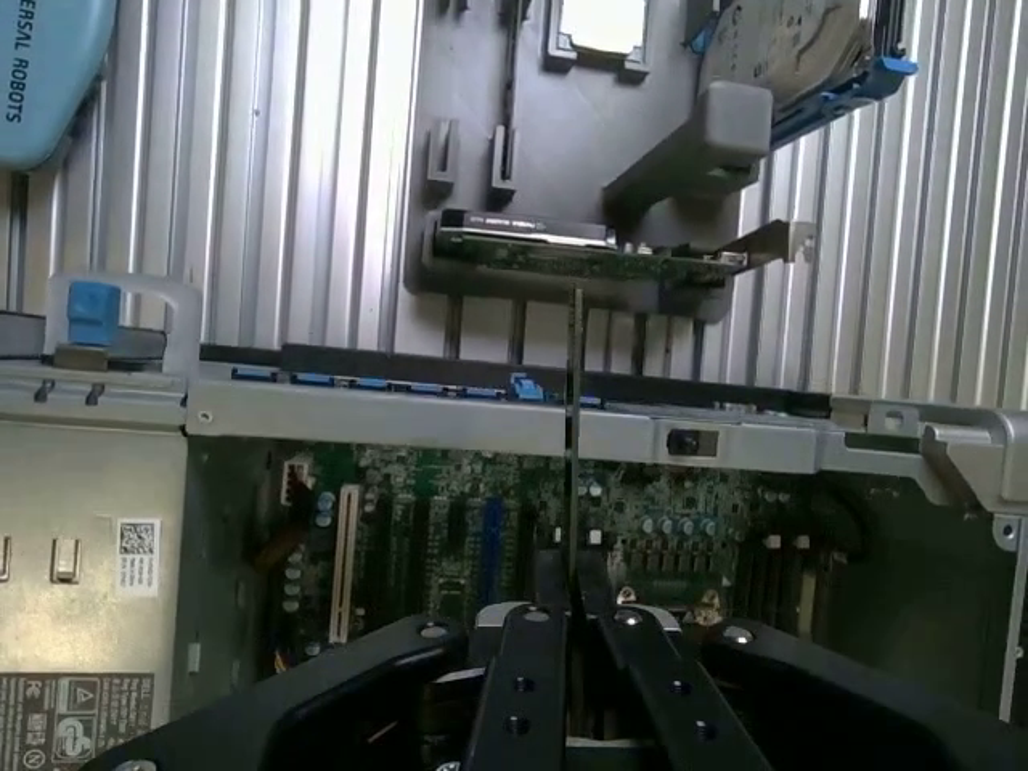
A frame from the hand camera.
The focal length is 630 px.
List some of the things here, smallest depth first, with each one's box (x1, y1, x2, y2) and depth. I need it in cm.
hard drive: [694, 0, 917, 146]; 28.0 cm
green motherboard: [270, 445, 818, 668]; 36.0 cm

